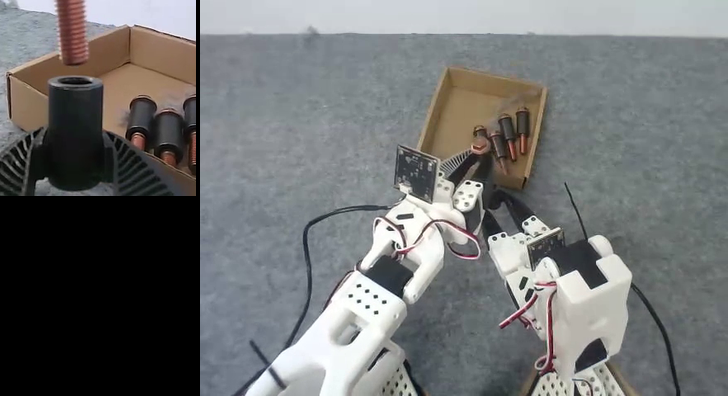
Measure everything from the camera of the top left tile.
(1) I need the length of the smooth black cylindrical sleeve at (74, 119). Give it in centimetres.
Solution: Around 3.8cm, longest side.
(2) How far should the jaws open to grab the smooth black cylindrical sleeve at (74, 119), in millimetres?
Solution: I'd estimate 19mm.
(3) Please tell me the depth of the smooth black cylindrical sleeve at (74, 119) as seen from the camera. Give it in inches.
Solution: 4.3in or so.
